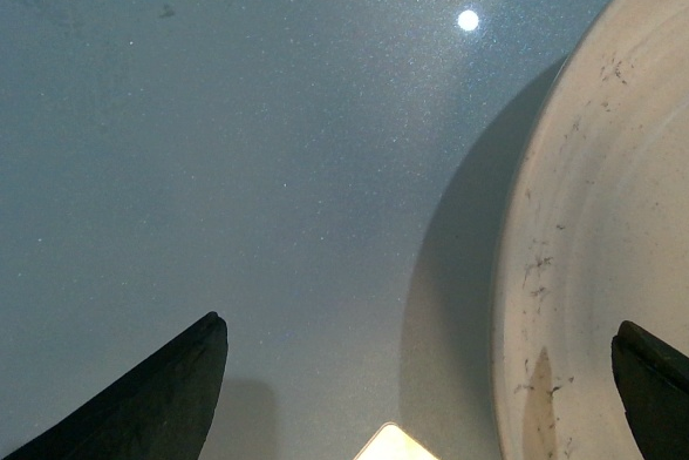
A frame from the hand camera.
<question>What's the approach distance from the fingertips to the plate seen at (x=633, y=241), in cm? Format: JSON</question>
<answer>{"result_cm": 3.3}</answer>
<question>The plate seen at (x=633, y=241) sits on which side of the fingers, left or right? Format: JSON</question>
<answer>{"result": "right"}</answer>
